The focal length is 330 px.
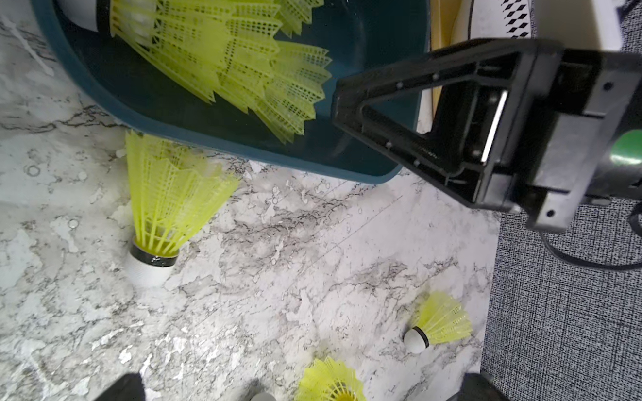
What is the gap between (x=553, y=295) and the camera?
2.027ft

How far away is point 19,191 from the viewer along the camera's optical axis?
0.15 m

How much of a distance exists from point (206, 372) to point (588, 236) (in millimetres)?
647

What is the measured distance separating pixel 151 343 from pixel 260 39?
0.19 meters

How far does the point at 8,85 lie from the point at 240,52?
111 millimetres

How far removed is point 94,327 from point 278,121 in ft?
0.52

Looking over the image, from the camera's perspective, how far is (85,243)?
169 mm

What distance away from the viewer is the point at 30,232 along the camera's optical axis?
152 millimetres

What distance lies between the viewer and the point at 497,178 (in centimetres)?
13.4

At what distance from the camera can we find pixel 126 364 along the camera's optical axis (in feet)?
0.62

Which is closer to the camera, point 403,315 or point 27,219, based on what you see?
point 27,219

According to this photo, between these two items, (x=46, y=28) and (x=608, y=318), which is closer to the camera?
(x=46, y=28)

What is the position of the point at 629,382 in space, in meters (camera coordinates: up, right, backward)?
(-0.267, 0.478, -0.545)

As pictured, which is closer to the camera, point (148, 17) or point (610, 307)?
point (148, 17)

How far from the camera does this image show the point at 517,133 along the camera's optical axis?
5.17 inches

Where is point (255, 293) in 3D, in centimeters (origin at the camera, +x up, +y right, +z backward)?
(-6.9, -5.2, -25.3)

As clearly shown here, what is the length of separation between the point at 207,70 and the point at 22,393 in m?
0.18

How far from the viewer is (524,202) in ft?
0.45

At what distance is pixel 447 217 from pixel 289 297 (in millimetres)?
278

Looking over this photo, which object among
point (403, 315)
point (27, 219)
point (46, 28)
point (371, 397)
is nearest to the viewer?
point (46, 28)

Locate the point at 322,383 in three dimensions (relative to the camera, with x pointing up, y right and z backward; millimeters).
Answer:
(-162, 0, -307)

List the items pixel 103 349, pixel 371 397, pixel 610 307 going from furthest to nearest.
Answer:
pixel 610 307
pixel 371 397
pixel 103 349

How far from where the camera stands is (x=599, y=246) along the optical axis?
580 mm
